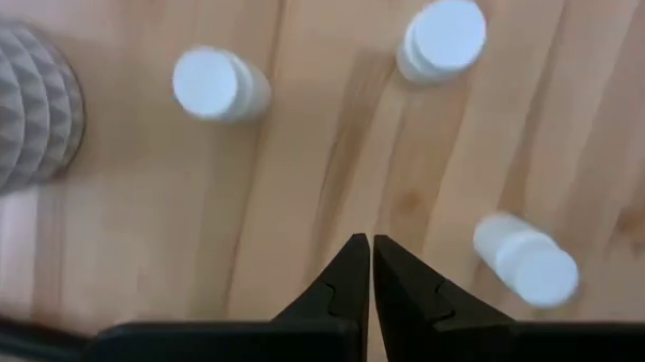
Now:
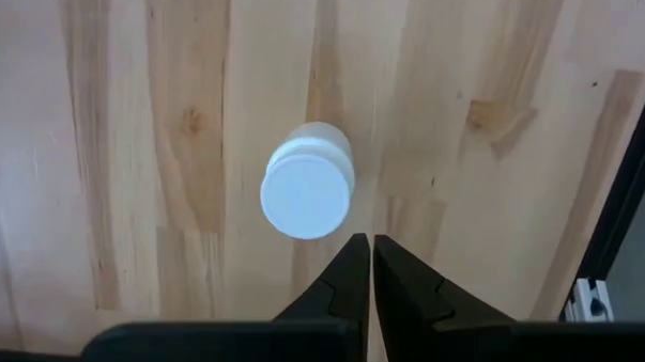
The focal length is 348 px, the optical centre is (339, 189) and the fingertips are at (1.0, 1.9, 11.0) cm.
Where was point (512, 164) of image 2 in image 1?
out of view
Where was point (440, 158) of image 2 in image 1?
[589, 249]
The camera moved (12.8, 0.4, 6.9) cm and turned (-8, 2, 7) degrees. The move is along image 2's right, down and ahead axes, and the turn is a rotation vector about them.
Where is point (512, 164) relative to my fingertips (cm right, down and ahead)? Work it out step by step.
Same point in image 1: out of view, so can't triangulate
Estimated depth ≈ 21.0 cm
Right of the camera = (x - centre x) × depth / focal length = (512 - 339) × 21.0 / 348 = 10.4 cm
Down from the camera = (y - centre y) × depth / focal length = (164 - 189) × 21.0 / 348 = -1.5 cm
Offset = (right, down, depth) - fingertips = (10.4, -1.5, 21.0) - (1.0, 1.9, 11.0) = (9.4, -3.4, 10.0) cm
Between the fingers? no
